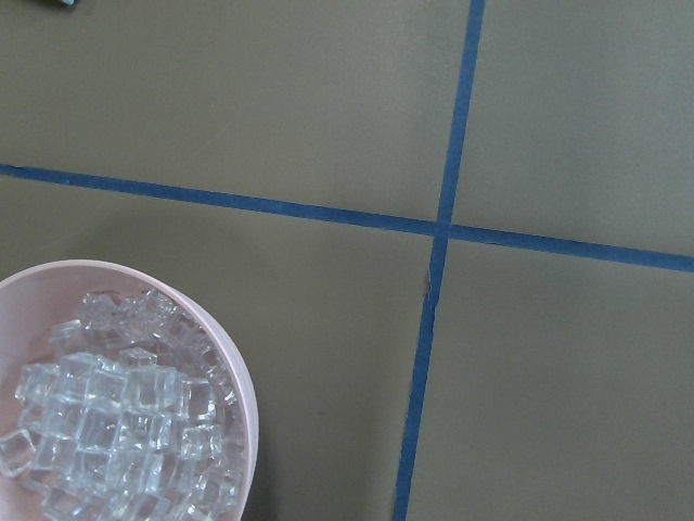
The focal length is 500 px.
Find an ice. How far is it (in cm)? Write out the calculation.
Position in the image: (17, 449)
Endpoints: (17, 430), (17, 474)
Size in pixels = 474 − 430 = 44 px
Real size ≈ 2.9 cm
Depth = focal length × real size ÷ size in pixels = 500 × 2.9 ÷ 44 = 33.0 cm
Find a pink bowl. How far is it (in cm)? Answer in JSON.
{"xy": [39, 297], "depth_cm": 30.9}
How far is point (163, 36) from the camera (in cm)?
39.1
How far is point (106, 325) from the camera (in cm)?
33.2
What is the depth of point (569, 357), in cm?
33.4
